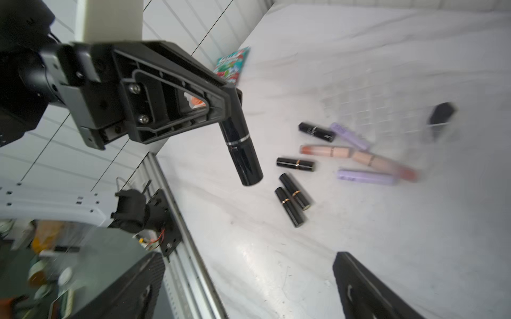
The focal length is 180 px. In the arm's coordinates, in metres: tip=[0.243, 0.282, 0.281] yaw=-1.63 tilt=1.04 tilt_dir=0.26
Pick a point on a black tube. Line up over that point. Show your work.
Black tube: at (233, 131)
Spot straight below the gripper: (322, 263)
Error right in the picture ~ -0.014 m
Error up in the picture ~ 0.085 m
Picture right, in the arm's axes = (cos(yaw), sin(yaw)) = (cos(-1.63), sin(-1.63)) = (-0.059, -0.998)
Picture up, in the arm's axes = (-sin(yaw), cos(yaw)) = (0.998, -0.059)
Move = error right * picture right + error up * picture up = -0.014 * (-0.059, -0.998) + 0.085 * (0.998, -0.059) = (0.086, 0.009) m
Goal = tip + move = (0.243, 0.282) + (0.086, 0.009) = (0.329, 0.291) m
Length of the move = sqrt(0.086**2 + 0.009**2) = 0.086 m
Lined up already (within 0.02 m)? 0.086 >= 0.02, so no
